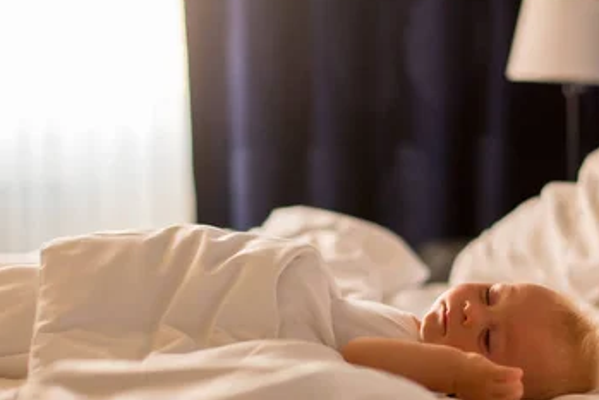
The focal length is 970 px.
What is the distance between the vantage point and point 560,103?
362 cm

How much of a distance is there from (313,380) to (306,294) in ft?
1.15

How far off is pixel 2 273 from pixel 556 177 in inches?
99.9

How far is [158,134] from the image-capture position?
3.64 meters

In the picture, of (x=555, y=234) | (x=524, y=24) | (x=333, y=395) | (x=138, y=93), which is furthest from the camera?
(x=138, y=93)

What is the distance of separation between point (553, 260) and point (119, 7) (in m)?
2.03

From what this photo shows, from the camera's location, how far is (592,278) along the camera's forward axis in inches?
81.9

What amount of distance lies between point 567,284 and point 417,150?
150 centimetres

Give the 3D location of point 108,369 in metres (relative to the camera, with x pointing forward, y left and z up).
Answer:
(1.04, 0.20, -0.18)

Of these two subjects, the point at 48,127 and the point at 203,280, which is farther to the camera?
the point at 48,127

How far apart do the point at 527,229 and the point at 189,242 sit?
123cm

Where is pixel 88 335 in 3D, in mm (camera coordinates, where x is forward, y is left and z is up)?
(1295, 276, -179)

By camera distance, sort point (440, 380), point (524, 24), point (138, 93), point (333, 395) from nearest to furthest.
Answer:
point (333, 395) → point (440, 380) → point (524, 24) → point (138, 93)

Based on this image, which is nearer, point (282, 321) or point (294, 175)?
point (282, 321)

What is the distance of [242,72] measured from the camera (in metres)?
3.55

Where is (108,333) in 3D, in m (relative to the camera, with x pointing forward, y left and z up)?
(1.31, 0.25, -0.18)

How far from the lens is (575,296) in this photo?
2109 millimetres

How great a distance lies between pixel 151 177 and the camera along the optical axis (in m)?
3.64

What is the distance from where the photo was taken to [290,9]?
3.57 metres

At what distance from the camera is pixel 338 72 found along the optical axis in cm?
357

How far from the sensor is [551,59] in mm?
2976

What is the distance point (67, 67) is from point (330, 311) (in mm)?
2450

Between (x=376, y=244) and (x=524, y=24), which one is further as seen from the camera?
(x=524, y=24)
